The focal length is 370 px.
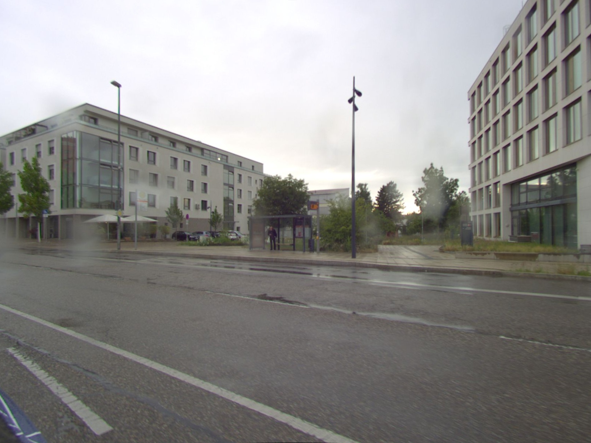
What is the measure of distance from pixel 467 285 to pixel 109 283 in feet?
31.0

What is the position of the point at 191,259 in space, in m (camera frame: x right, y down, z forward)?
(-5.23, 1.88, 18.60)

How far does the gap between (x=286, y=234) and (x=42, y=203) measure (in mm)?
27671

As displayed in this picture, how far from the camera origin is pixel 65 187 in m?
43.0

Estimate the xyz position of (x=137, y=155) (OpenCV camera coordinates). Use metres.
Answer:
(-21.71, -8.87, 50.64)

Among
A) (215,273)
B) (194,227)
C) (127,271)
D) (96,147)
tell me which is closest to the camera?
(215,273)

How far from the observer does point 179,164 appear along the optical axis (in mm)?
58119

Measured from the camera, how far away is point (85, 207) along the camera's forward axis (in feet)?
152

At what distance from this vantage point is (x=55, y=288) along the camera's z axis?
9.84m

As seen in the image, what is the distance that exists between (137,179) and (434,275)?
47654mm

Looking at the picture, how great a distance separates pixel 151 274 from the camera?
41.9ft

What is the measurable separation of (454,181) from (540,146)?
502 inches

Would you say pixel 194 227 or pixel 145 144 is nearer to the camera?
pixel 145 144

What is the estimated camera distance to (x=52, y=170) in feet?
150

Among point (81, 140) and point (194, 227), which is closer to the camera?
point (81, 140)

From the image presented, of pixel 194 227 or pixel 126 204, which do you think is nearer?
pixel 126 204

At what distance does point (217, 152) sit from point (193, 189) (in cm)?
1177

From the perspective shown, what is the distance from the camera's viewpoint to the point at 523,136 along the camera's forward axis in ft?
106

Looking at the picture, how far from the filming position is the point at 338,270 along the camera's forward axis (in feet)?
44.1

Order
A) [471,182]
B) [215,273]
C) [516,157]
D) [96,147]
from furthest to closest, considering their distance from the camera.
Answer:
[471,182]
[96,147]
[516,157]
[215,273]

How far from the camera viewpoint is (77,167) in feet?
139

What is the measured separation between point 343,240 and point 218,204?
45.6 m

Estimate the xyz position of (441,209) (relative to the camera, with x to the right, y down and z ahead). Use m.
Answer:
(16.11, -1.31, 40.81)
